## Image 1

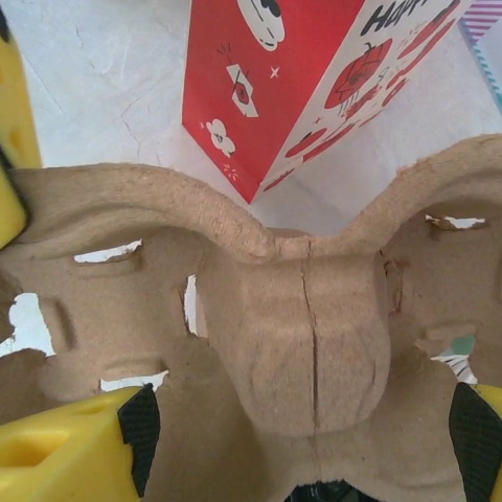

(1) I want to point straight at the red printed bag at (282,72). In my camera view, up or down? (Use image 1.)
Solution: up
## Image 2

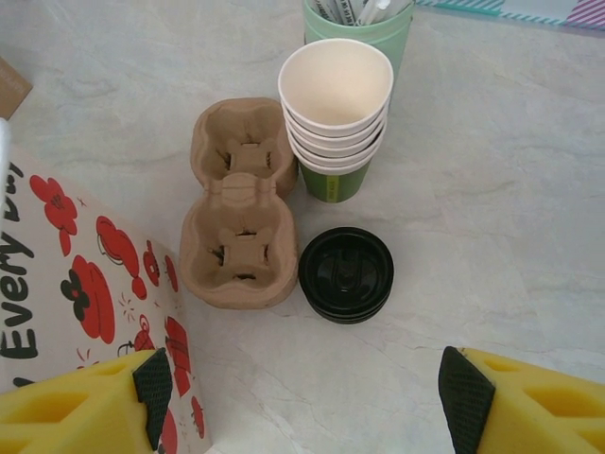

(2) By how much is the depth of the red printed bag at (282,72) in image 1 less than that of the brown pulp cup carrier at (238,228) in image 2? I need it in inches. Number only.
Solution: 5.3
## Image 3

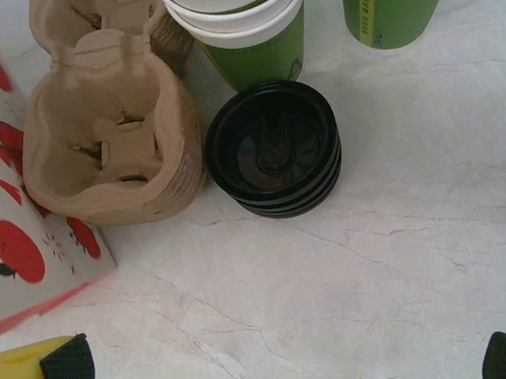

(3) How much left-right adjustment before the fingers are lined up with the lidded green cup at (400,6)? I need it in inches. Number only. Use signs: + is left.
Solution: -2.9
